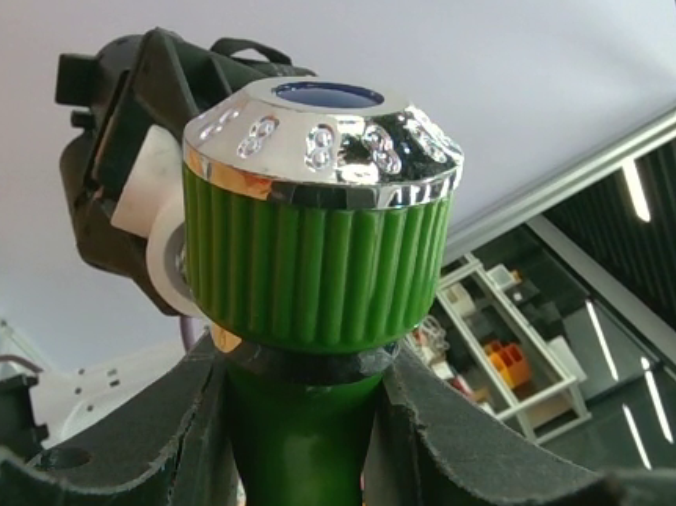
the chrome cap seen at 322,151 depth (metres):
0.08
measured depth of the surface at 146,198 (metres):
0.21
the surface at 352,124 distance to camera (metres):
0.08
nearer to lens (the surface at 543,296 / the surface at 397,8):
surface at 397,8
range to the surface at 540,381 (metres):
4.70
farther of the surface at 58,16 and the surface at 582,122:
surface at 582,122
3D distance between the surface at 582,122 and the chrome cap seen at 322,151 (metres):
0.88
